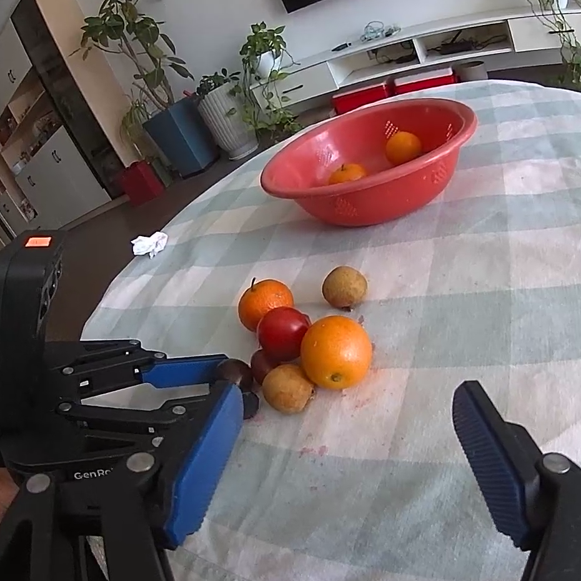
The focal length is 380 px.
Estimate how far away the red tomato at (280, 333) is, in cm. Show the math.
Physical size ~ 3.1 cm
Edges: (271, 360), (290, 307)
Apparent size = sqrt((290 - 271)**2 + (360 - 307)**2) = 56 px
Depth = focal length * physical size / apparent size = 380 * 3.1 / 56 = 21.0 cm
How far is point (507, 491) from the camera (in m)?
0.07
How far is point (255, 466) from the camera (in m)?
0.18
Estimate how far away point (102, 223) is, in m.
2.77
